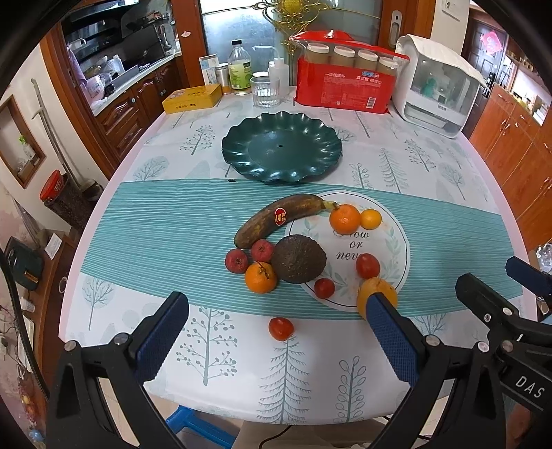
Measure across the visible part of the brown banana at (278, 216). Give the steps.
Real size ≈ 13.8 cm
Opposite edges: (234, 237), (321, 197)
Size in pixels = √((321 - 234)² + (237 - 197)²) = 96 px
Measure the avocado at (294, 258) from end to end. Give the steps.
Real size ≈ 6.8 cm
Opposite edges: (273, 251), (324, 268)
Size in pixels = √((324 - 273)² + (268 - 251)²) = 54 px
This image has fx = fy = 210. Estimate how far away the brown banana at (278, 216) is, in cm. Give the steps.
Distance from the camera = focal length × real size / size in pixels = 210 × 13.8 / 96 = 30.2 cm
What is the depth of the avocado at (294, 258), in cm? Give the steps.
Distance from the camera = focal length × real size / size in pixels = 210 × 6.8 / 54 = 26.4 cm
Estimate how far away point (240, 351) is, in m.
0.236
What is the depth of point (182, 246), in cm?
31.3
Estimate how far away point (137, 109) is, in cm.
117.2
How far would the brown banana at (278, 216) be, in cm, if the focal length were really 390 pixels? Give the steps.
Distance from the camera = focal length × real size / size in pixels = 390 × 13.8 / 96 = 56.1 cm
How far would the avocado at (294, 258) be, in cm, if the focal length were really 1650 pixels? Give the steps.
Distance from the camera = focal length × real size / size in pixels = 1650 × 6.8 / 54 = 207.8 cm
